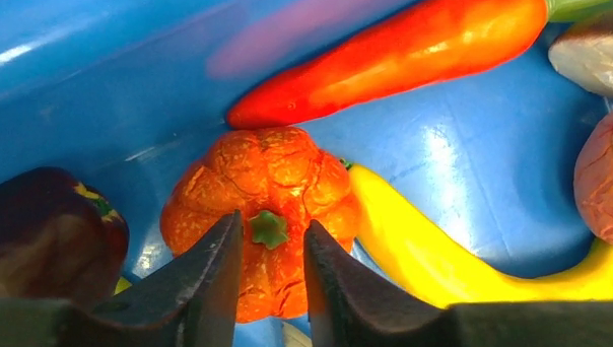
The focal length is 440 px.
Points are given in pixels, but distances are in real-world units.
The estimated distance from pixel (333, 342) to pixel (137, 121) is 12 centimeters.
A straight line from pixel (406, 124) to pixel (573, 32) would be 8 centimeters long.
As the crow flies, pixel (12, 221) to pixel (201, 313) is 9 centimeters.
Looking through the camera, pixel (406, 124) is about 22 centimeters away.
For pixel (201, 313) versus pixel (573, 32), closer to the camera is pixel (201, 313).
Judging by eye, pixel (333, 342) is 7 centimeters from the camera.
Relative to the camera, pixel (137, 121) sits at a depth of 15 centimeters.
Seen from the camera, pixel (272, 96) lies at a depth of 19 centimeters.
